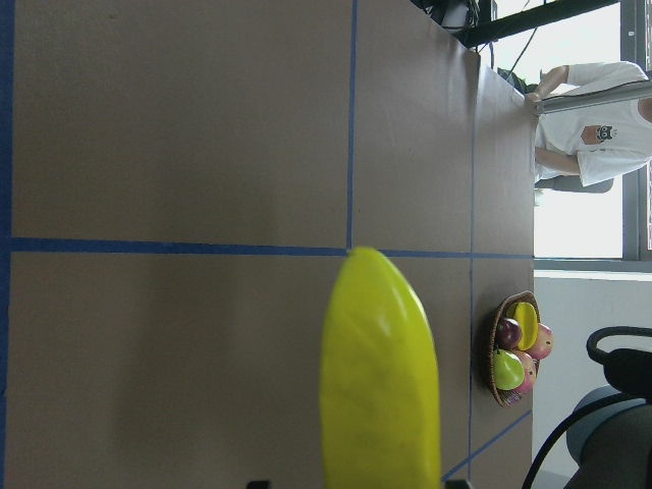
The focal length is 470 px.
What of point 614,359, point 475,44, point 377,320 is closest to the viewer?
point 377,320

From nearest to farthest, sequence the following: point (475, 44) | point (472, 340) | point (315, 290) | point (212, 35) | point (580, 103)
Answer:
point (212, 35) → point (315, 290) → point (472, 340) → point (475, 44) → point (580, 103)

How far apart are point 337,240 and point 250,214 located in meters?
0.150

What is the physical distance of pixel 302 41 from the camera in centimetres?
55.3

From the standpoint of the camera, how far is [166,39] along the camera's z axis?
16.52 inches

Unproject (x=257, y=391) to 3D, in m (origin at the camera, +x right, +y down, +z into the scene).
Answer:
(-0.073, 0.155, 0.504)

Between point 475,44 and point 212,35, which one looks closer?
point 212,35

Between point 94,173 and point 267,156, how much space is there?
189 mm

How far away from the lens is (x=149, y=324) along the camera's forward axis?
409 mm

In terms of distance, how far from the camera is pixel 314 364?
0.572 m

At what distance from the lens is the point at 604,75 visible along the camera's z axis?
1942mm

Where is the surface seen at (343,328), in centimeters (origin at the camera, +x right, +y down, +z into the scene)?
(0.6, 2.8, 16.2)

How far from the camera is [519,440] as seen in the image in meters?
1.145

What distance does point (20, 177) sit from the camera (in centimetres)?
33.3

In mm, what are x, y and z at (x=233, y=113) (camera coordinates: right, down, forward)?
(-93, -134, 477)

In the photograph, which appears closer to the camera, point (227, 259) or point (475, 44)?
point (227, 259)

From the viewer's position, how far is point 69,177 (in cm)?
35.8

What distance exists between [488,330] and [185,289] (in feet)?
2.308

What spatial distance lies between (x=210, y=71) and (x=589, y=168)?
6.322 feet

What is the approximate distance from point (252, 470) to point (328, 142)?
1.271 feet

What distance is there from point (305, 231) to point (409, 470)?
428mm

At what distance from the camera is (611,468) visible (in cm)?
28.4

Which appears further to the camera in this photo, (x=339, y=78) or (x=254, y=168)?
(x=339, y=78)
